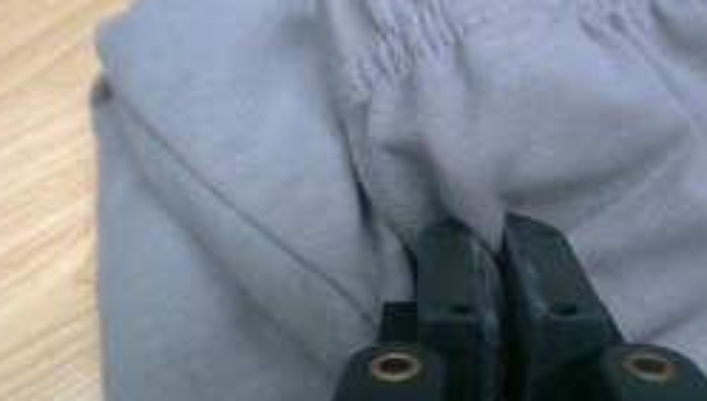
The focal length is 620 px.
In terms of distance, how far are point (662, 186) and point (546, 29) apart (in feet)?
0.110

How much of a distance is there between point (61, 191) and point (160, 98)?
0.141 feet

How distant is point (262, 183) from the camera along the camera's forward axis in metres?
0.107

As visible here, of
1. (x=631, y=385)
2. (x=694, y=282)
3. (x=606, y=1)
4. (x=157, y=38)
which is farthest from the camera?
(x=157, y=38)

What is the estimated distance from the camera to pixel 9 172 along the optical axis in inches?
6.38

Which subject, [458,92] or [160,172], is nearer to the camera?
[458,92]

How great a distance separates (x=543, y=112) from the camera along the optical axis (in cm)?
9.8

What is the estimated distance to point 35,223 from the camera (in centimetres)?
15.2

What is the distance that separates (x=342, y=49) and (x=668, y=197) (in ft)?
0.204

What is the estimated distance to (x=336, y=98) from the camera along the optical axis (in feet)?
0.372

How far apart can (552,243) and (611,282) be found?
1.6cm

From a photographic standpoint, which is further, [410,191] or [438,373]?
[410,191]

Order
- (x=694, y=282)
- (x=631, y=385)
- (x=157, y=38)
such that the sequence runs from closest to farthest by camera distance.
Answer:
(x=631, y=385), (x=694, y=282), (x=157, y=38)

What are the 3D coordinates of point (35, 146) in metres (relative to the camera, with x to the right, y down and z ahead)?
(-0.078, -0.013, 0.165)

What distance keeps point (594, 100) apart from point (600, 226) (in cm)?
2.1

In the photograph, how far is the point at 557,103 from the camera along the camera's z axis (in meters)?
0.098

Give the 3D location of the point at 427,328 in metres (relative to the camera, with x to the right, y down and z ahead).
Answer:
(0.009, 0.016, 0.076)

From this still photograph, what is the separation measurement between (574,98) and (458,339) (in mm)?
47

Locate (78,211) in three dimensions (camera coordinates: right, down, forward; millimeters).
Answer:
(-63, 3, 152)

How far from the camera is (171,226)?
0.122 metres

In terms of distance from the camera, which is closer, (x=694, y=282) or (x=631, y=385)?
(x=631, y=385)

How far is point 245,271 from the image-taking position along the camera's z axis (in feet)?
0.336

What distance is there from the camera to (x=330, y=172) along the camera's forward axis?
10.7 cm
